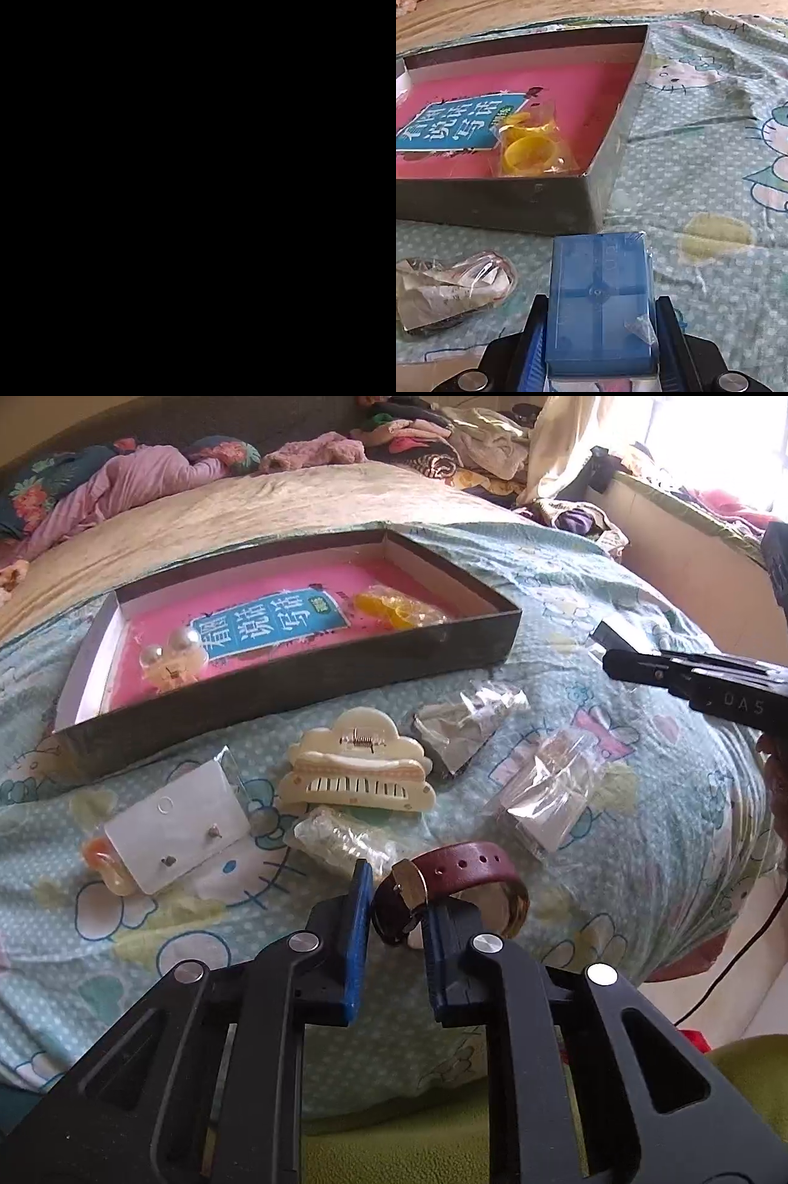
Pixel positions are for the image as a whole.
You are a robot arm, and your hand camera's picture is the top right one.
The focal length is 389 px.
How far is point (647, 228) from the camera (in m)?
0.200
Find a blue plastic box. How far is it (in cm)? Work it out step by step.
Position in the image: (598, 302)
Edges: (549, 307), (652, 304)
Span in pixels = sqrt((652 - 549)^2 + (307 - 304)^2) = 103 px
Actual span: about 2.8 cm
Distance from the camera = focal length * actual span / span in pixels = 389 * 2.8 / 103 = 10.6 cm
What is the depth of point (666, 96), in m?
0.297
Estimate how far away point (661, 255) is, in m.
0.187
